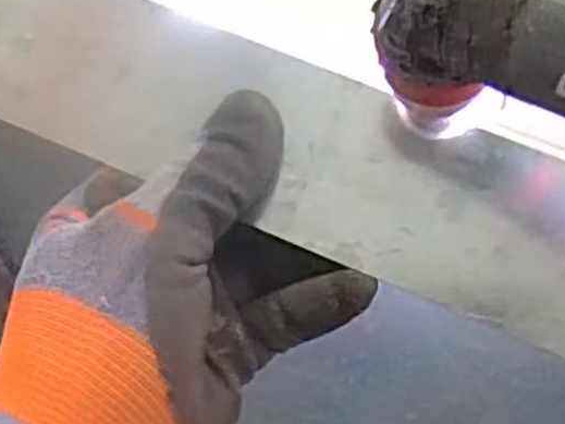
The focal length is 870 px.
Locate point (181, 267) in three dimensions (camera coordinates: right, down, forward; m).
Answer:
(-0.029, 0.016, 0.246)

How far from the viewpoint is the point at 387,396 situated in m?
0.508

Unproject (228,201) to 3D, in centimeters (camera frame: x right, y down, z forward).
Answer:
(-1.7, -0.3, 26.9)

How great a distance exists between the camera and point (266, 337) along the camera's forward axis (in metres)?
0.297

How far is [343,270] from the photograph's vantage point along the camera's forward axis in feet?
0.930

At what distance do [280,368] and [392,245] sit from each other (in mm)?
249

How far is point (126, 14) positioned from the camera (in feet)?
1.007

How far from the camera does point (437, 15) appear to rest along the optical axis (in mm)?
211

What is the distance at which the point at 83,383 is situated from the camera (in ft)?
0.771

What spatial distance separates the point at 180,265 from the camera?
0.246 m

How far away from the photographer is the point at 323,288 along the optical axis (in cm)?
28.5

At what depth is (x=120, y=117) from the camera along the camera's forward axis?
303 mm

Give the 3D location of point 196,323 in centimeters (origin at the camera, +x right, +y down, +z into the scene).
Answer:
(-2.5, 3.3, 25.1)
